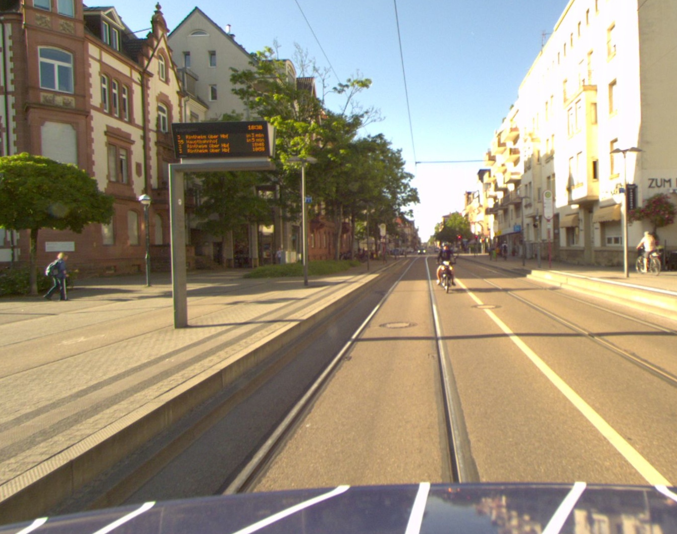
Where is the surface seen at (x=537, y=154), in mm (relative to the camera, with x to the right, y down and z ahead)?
(18181, -10178, 38736)

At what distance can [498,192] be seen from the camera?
69782mm

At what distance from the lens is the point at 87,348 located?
8241mm

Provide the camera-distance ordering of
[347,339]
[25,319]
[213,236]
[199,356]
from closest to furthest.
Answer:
[199,356], [347,339], [25,319], [213,236]

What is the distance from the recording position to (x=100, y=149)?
29041 millimetres

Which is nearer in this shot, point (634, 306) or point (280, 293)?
point (634, 306)

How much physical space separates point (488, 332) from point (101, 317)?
9910 millimetres

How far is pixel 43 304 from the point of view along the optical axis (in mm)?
17098

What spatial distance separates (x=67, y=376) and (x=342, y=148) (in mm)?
20341

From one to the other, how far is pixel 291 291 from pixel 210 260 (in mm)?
21917

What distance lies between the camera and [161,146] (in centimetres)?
3415

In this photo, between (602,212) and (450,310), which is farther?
(602,212)

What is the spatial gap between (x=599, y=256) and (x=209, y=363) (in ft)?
87.0

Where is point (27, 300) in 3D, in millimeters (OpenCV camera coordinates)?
(-10866, 1169, 19197)

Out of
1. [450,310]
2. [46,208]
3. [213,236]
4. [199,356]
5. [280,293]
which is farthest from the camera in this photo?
[213,236]

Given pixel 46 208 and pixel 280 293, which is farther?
pixel 46 208

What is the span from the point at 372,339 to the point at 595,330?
4262 millimetres

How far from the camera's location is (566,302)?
11981 mm

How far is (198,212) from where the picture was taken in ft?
119

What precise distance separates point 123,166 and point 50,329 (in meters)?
22.5

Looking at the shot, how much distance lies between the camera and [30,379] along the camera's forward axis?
20.8ft

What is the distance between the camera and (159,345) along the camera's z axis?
7.76m

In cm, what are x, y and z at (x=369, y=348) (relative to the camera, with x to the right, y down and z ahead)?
(60, 137, 779)
